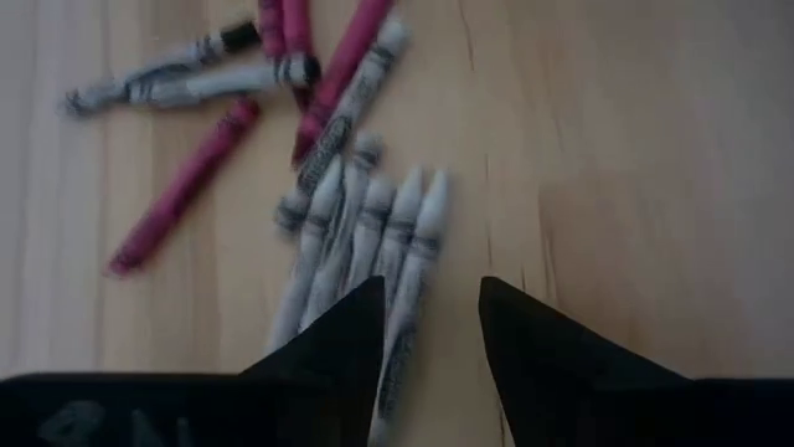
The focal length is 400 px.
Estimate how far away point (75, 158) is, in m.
0.16
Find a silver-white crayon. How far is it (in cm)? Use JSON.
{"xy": [285, 327], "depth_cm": 12.5}
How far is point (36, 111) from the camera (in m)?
0.17
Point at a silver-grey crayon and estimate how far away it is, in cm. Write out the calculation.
Location: (390, 45)
Endpoints: (283, 225), (401, 24)
Size in the image = sqrt((401 - 283)^2 + (225 - 24)^2) = 233 px
Physical size ≈ 7.7 cm
Distance = focal length * physical size / size in the image = 400 * 7.7 / 233 = 13.2 cm
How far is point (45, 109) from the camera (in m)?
0.17
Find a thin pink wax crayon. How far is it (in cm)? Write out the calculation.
Location: (200, 168)
Endpoints: (116, 275), (253, 100)
Size in the image = sqrt((253 - 116)^2 + (275 - 100)^2) = 222 px
Physical size ≈ 8.0 cm
Distance = focal length * physical size / size in the image = 400 * 8.0 / 222 = 14.4 cm
